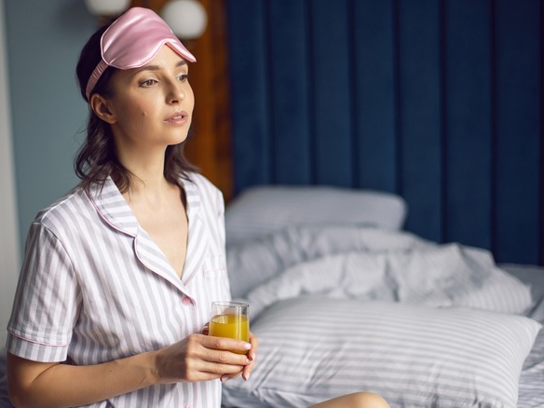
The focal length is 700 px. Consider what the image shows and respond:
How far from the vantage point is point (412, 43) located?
2.78m

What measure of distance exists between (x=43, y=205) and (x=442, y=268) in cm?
199

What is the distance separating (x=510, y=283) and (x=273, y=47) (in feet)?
4.73

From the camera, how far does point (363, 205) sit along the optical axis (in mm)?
2762

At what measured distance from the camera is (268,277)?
2.30 m

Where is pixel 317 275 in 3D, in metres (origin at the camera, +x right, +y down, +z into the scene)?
(0.14, 0.22, 2.15)

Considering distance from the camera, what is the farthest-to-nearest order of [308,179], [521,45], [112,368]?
1. [308,179]
2. [521,45]
3. [112,368]

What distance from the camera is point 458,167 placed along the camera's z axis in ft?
9.07

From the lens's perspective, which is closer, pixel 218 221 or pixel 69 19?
pixel 218 221

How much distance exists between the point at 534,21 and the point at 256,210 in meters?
1.24

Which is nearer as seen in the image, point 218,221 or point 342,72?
point 218,221

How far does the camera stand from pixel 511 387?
144cm

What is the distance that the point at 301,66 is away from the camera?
2.97 m

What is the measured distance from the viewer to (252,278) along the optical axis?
231cm

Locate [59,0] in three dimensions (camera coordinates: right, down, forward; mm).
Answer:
(-990, -947, 3233)

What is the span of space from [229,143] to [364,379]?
6.07 feet

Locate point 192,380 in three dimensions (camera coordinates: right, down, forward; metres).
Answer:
(-0.12, 0.28, 1.09)

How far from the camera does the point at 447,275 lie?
223 cm

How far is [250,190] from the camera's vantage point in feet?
9.87

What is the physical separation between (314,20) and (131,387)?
6.93 ft

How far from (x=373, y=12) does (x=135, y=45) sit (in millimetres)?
1799

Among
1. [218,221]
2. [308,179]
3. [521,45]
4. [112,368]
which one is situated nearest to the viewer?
[112,368]
